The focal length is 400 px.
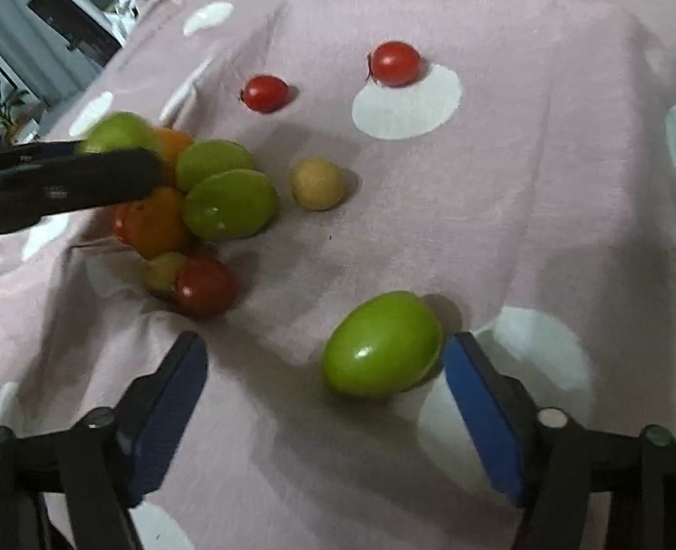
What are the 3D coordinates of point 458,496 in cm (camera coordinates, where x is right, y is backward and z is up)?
(3.3, -9.4, -6.2)

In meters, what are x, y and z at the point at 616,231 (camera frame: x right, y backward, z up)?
(0.093, -0.108, 0.012)

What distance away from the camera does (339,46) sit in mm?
262

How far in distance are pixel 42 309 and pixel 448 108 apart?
312 millimetres

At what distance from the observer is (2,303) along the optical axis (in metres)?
0.266

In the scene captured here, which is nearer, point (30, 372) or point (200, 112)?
point (30, 372)

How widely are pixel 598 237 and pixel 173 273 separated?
0.608ft

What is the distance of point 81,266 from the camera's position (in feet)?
0.654

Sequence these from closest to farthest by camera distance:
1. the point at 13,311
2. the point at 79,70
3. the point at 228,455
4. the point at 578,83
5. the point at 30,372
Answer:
the point at 228,455 → the point at 578,83 → the point at 30,372 → the point at 13,311 → the point at 79,70

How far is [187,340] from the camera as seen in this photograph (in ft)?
0.343

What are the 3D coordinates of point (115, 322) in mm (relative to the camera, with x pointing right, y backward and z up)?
(-106, -168, -25)

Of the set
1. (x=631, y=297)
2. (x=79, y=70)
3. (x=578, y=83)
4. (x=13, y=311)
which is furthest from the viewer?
(x=79, y=70)

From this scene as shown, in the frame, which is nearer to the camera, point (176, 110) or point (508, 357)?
point (508, 357)

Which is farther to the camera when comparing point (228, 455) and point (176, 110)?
point (176, 110)

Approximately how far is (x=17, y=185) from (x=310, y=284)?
12.8cm

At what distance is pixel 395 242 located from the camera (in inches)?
6.92

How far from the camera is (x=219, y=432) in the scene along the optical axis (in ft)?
0.433

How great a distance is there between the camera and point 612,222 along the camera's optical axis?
4.33 inches

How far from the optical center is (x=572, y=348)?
0.099 meters

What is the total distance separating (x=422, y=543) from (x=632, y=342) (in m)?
0.087

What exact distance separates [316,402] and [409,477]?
45 millimetres

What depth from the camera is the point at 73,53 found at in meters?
1.420

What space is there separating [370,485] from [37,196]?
0.131 meters
